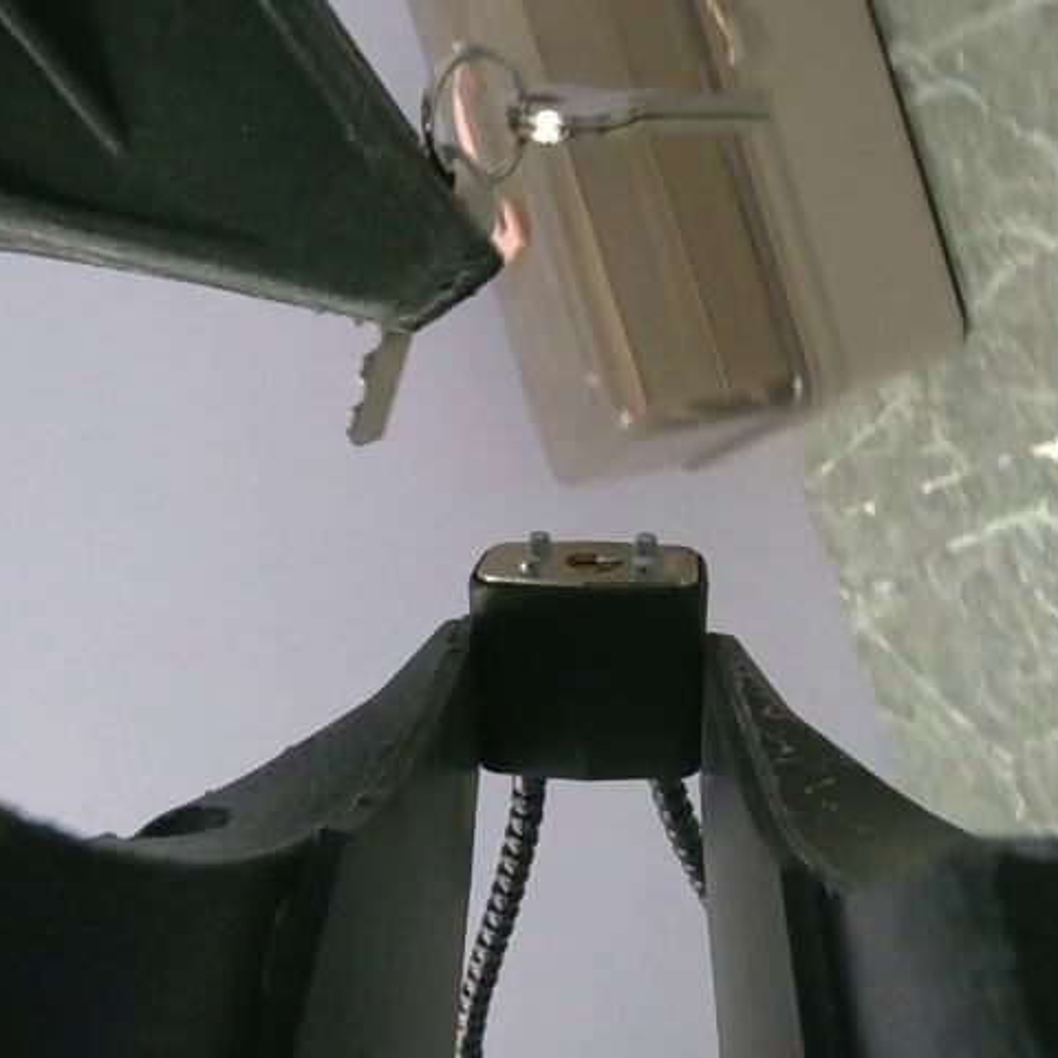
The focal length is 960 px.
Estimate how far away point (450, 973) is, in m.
0.107
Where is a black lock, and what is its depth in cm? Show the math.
Location: (585, 607)
Edge pixels: (588, 543), (588, 779)
Apparent size = 779 - 543 = 236 px
Physical size: about 3.4 cm
Distance = focal length * physical size / apparent size = 960 * 3.4 / 236 = 13.8 cm
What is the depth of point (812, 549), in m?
0.772
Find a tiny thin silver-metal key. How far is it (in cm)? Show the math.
Location: (558, 111)
Edge pixels: (508, 114), (768, 114)
Apparent size = 768 - 508 = 260 px
Physical size: about 13.8 cm
Distance = focal length * physical size / apparent size = 960 * 13.8 / 260 = 51.0 cm
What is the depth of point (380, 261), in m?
0.094
